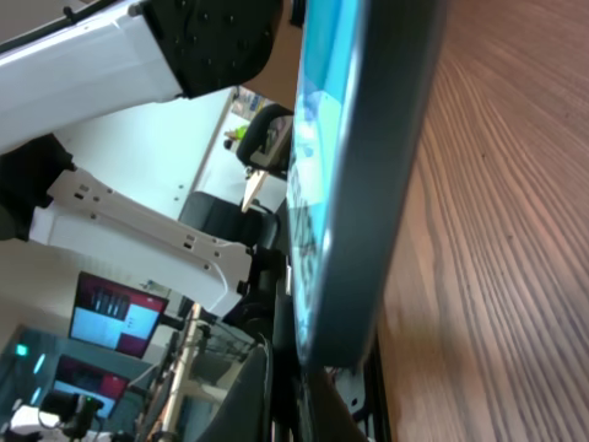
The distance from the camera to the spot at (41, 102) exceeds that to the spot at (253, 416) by twenty centimetres.
